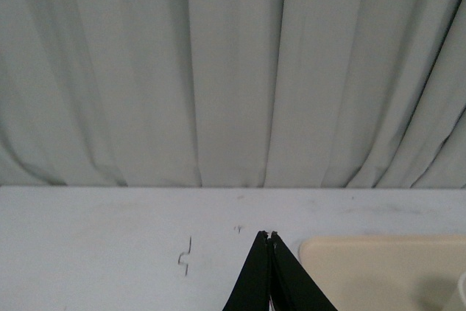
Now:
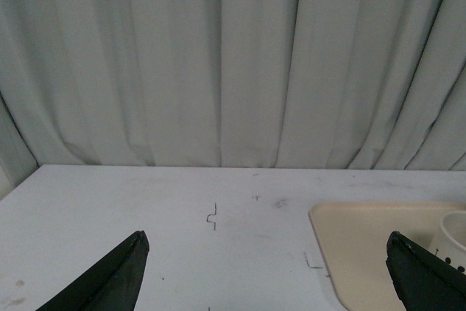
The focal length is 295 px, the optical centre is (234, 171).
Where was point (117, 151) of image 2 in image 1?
[81, 172]
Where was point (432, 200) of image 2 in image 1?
[444, 230]
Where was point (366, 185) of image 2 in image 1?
[367, 209]
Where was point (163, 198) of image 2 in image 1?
[130, 230]
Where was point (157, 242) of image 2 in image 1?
[115, 295]
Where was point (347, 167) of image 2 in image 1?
[345, 186]
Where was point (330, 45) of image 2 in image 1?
[324, 50]
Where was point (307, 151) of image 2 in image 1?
[299, 170]
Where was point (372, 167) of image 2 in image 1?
[373, 186]
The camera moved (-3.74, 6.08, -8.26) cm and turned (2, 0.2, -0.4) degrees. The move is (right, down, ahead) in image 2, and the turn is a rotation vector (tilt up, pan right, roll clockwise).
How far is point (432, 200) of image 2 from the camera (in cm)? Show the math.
Same point in image 1: (444, 230)
Lens distortion: small
Corrected for the turn = (444, 230) rotated by (-2, -0.2, 0.4) degrees = (444, 242)
Disparity in y = 242 - 200 = 42 px
Pixels from centre = 242 - 171 = 71 px
Depth = (focal length * move down - pixels from centre * move ahead) / disparity = (295 * 6.08 - 71 * (-8.26)) / 42 = (1793.6 - (-586.46)) / 42 = 2380.06 / 42 = 56.7 cm
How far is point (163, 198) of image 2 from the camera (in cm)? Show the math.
Same point in image 1: (130, 230)
Lens distortion: small
Corrected for the turn = (130, 230) rotated by (-2, -0.2, 0.4) degrees = (128, 240)
Disparity in y = 240 - 198 = 42 px
Pixels from centre = 240 - 171 = 69 px
Depth = (focal length * move down - pixels from centre * move ahead) / disparity = (295 * 6.08 - 69 * (-8.26)) / 42 = (1793.6 - (-569.94)) / 42 = 2363.54 / 42 = 56.3 cm
